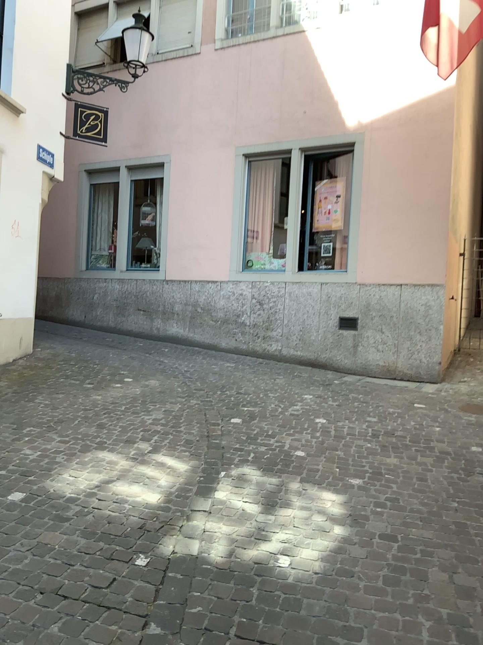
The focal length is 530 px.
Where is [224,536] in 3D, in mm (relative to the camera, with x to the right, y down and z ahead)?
(-94, 1088, 2689)

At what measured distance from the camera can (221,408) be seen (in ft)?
16.4

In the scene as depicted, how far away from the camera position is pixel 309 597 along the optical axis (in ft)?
7.27

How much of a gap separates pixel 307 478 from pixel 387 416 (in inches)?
69.3

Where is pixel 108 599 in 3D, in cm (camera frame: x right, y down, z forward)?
(-54, 112, 215)

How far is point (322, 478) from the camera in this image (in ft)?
11.5

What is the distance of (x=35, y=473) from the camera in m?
3.32

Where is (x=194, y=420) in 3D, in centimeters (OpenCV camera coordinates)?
(-42, 86, 458)

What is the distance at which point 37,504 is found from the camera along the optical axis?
2.93 m

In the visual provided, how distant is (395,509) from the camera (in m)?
3.09

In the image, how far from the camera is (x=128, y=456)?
370 centimetres

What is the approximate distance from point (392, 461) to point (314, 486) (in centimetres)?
80

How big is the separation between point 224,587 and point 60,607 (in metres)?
0.66

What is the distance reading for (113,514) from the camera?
2.86 meters

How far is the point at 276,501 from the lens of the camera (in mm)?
3127

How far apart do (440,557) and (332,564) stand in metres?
0.55
